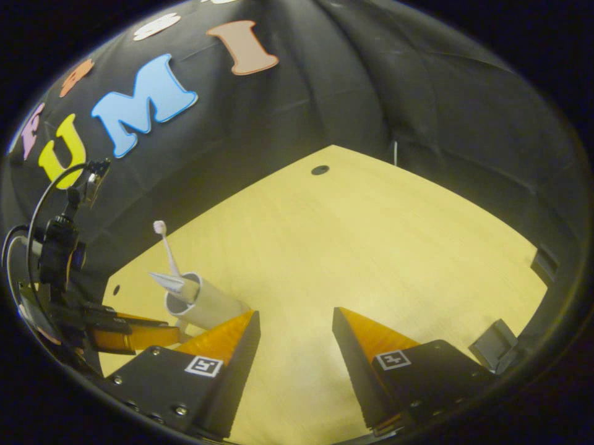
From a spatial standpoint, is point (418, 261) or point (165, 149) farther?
point (165, 149)

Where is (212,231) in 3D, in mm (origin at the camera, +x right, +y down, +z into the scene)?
(-236, 27, 516)

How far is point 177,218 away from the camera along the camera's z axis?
631 mm

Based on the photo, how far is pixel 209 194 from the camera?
628mm

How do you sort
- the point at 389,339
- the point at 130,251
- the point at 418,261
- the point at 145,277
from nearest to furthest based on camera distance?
the point at 389,339 → the point at 418,261 → the point at 145,277 → the point at 130,251

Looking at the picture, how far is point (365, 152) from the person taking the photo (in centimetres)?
67.1

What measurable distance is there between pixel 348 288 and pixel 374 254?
0.071 metres

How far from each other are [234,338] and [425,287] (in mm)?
232

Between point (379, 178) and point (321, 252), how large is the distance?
0.797ft

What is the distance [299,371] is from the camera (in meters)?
0.182

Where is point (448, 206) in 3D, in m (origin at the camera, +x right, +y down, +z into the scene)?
(0.271, -0.035, 0.277)

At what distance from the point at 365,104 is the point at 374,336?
73.1cm

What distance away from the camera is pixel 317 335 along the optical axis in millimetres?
218

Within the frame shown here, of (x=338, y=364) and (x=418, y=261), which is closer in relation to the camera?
(x=338, y=364)

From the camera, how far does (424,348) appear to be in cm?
6.5

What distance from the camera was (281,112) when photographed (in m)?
0.546

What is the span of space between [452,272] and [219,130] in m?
0.677

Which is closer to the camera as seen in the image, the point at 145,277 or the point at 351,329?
the point at 351,329

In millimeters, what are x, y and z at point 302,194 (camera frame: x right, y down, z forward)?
(15, -76, 479)

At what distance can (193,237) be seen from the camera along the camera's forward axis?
536 mm

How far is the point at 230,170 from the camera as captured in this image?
1.996 ft

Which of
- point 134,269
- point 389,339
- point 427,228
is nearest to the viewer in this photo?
point 389,339

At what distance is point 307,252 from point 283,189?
0.868ft
